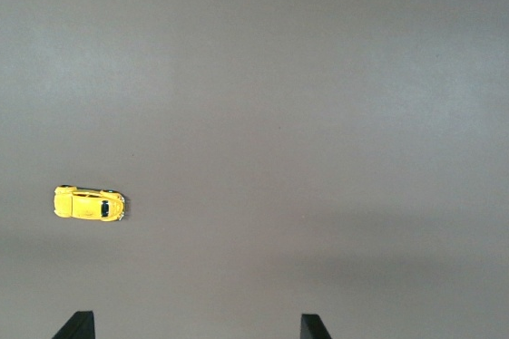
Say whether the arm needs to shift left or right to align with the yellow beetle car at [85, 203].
left

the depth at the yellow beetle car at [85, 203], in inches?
20.2

